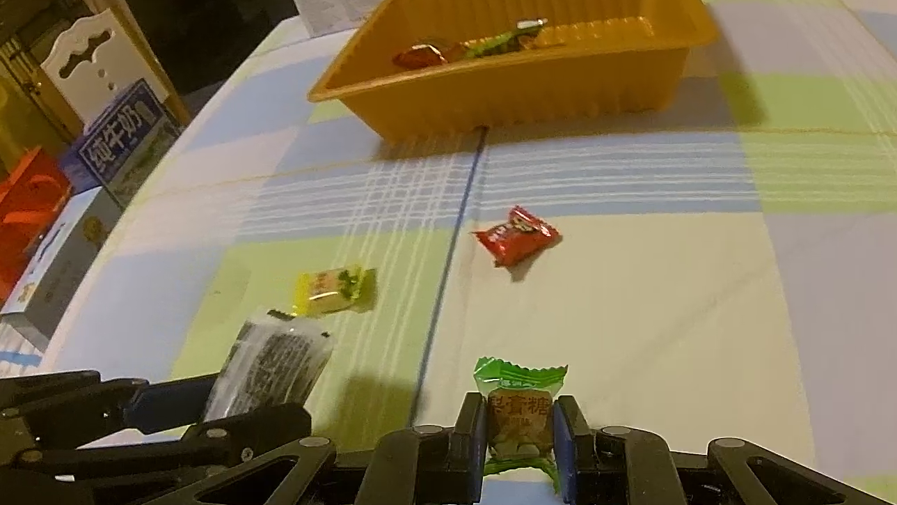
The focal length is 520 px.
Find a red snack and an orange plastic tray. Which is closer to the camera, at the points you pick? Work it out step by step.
Red snack: pixel (522, 232), depth ~ 26.7 cm
Orange plastic tray: pixel (626, 16), depth ~ 42.5 cm
Depths: 26.7 < 42.5
Closer to the camera: red snack
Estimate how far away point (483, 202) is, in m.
0.31
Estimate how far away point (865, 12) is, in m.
0.38
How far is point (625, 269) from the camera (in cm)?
25.3
